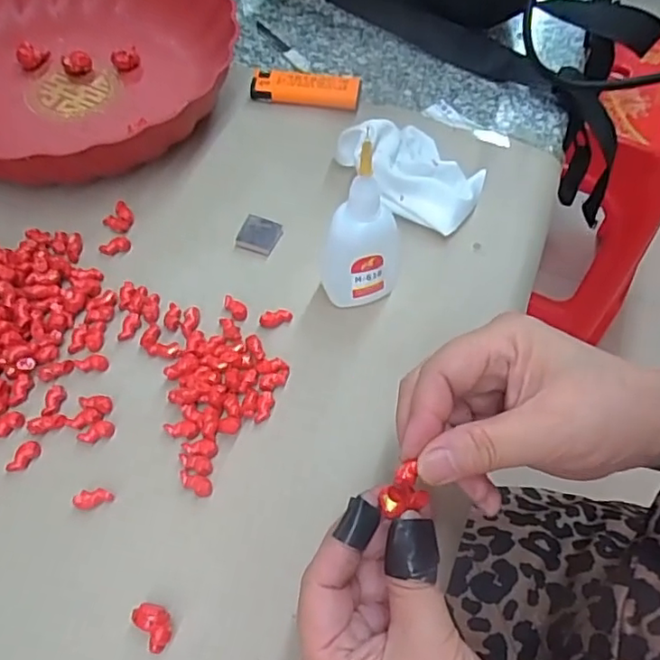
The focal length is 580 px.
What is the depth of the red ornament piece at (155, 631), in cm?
25.8
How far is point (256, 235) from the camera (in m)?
0.366
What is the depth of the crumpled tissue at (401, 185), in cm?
38.1
